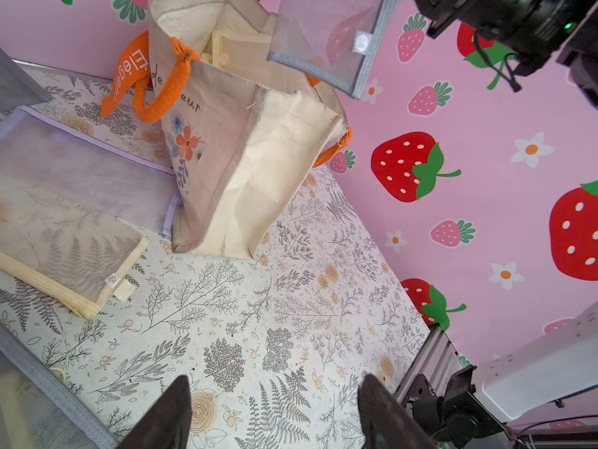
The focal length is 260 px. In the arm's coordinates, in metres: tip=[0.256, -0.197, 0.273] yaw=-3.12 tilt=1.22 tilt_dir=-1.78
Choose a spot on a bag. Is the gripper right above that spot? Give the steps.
Bag: at (238, 173)
Where the gripper would land: (142, 438)
Offset right in the image ≈ 0.009 m
Offset up in the image ≈ 0.233 m
Image right, in the arm's axes = (cos(yaw), sin(yaw)) = (cos(-3.12), sin(-3.12)) = (-1.000, -0.022)
Image up, in the arm's axes = (-sin(yaw), cos(yaw)) = (0.022, -1.000)
Move = offset right * image right + offset up * image up = 0.009 * (-1.000, -0.022) + 0.233 * (0.022, -1.000) = (-0.004, -0.233) m
New position = tip + move = (0.256, -0.197) + (-0.004, -0.233) = (0.252, -0.430) m
Length of the move = sqrt((-0.004)^2 + (-0.233)^2) = 0.233 m
Lined up (within 0.02 m)? 0.233 >= 0.02, so no
